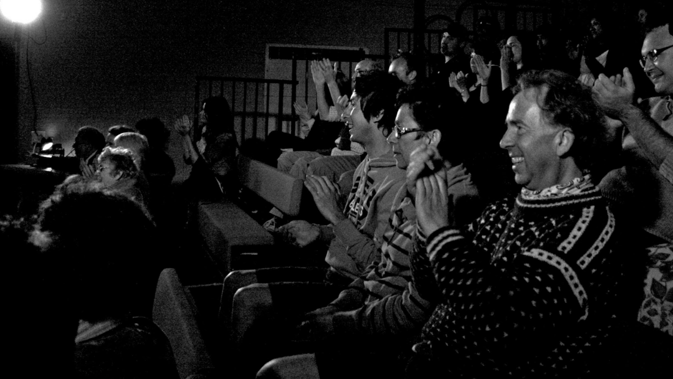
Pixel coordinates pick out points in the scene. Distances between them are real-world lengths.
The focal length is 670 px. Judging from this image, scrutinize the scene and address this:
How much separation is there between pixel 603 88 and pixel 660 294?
86 cm

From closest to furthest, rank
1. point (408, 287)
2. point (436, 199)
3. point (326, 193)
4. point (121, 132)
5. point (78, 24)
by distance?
point (436, 199), point (408, 287), point (326, 193), point (121, 132), point (78, 24)

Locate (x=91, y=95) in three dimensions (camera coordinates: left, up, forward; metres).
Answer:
(3.01, 1.16, 8.26)

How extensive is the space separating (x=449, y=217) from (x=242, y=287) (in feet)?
4.26

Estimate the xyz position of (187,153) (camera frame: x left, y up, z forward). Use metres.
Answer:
(1.42, 0.34, 6.40)

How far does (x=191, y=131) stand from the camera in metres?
8.65

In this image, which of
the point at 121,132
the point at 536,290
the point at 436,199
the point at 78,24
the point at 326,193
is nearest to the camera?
the point at 536,290

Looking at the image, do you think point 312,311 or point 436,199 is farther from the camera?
point 312,311

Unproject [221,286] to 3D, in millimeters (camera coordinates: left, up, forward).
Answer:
(532, -446, 3100)

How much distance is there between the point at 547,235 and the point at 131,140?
3.71 meters

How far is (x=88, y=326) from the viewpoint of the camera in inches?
54.4

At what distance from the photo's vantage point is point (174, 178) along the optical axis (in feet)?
25.9

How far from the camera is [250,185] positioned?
5228 mm

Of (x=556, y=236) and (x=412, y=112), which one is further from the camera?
(x=412, y=112)

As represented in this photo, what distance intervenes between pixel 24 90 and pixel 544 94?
7951mm

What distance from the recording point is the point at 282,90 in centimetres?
805

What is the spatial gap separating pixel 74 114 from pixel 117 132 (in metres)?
2.92

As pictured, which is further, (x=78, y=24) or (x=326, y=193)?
(x=78, y=24)

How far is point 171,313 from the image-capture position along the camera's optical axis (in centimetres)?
201

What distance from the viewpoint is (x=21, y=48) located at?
8.12m

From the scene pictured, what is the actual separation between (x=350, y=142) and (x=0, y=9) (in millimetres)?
5623

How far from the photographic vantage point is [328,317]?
215 centimetres

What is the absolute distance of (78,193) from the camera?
1390mm
